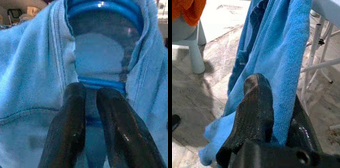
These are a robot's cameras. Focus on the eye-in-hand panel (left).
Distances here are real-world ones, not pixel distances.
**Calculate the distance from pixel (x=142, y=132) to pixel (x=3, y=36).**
115 millimeters

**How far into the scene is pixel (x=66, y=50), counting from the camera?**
104 millimeters

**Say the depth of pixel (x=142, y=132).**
61 millimeters

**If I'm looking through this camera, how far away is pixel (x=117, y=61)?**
107 millimeters

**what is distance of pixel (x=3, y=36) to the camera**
107 millimeters

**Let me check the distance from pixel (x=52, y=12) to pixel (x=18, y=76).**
53 millimeters

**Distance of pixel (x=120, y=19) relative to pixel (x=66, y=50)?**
43 millimeters

